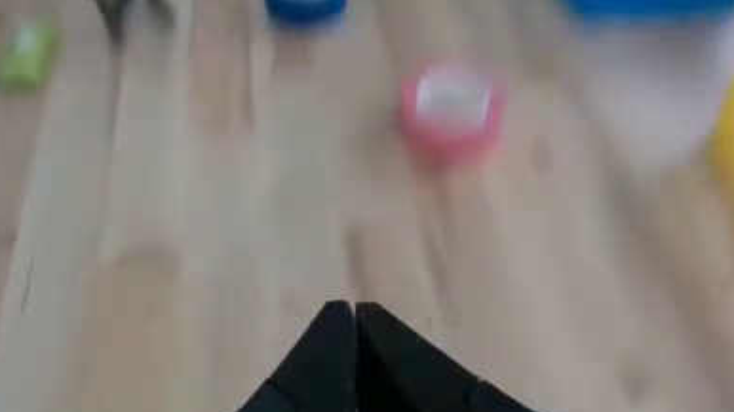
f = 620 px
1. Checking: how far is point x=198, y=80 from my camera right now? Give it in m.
0.403
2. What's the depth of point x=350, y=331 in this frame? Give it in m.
0.091
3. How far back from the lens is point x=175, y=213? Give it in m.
0.335
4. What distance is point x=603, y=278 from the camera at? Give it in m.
0.335
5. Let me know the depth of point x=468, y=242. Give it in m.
0.341
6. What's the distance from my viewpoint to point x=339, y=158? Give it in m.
0.371
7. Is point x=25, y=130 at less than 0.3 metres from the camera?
no
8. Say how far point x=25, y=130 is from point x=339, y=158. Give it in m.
0.194
